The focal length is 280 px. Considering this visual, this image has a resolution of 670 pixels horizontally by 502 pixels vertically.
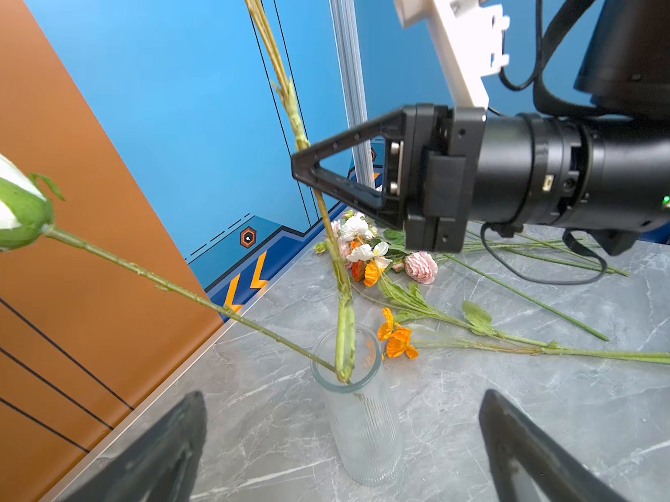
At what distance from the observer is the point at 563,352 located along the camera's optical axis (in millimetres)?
413

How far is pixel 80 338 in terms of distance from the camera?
0.441m

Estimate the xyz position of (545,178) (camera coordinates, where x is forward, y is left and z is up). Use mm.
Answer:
(139, -108, 35)

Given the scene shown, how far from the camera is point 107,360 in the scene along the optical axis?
0.478 metres

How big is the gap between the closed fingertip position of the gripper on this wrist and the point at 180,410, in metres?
0.048

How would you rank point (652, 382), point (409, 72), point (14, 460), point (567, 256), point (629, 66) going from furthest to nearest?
1. point (409, 72)
2. point (567, 256)
3. point (14, 460)
4. point (652, 382)
5. point (629, 66)

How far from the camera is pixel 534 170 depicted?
0.139 meters

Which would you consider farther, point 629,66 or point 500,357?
point 500,357

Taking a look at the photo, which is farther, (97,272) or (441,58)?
(97,272)

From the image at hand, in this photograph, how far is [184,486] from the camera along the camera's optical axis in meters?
0.082

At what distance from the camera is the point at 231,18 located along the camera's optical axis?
513 millimetres

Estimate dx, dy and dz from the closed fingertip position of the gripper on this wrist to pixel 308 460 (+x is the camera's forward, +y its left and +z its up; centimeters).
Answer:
(29.2, 3.7, -21.5)

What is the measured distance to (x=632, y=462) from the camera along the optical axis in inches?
12.30

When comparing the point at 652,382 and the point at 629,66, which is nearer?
the point at 629,66

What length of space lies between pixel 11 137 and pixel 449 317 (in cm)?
65.4

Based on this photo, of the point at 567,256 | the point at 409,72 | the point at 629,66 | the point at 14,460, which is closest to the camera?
the point at 629,66

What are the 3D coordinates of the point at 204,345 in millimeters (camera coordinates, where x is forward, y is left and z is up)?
(579, 262, -177)

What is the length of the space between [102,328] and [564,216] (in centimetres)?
59.9

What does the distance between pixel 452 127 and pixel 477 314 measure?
0.432 m

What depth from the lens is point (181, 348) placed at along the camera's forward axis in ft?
1.889

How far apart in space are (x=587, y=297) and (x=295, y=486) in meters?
0.541

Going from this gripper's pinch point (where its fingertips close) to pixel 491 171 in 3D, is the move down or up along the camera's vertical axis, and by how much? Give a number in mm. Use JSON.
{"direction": "up", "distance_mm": 88}

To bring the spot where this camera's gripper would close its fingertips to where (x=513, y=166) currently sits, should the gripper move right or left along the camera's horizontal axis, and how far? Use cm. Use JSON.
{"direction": "right", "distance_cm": 9.0}

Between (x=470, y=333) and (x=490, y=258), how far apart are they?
0.194 metres

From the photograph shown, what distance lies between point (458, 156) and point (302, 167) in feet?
0.312

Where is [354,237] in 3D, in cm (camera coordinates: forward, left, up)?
(62.1, -4.2, 2.8)

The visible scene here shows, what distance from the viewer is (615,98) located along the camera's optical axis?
4.84 inches
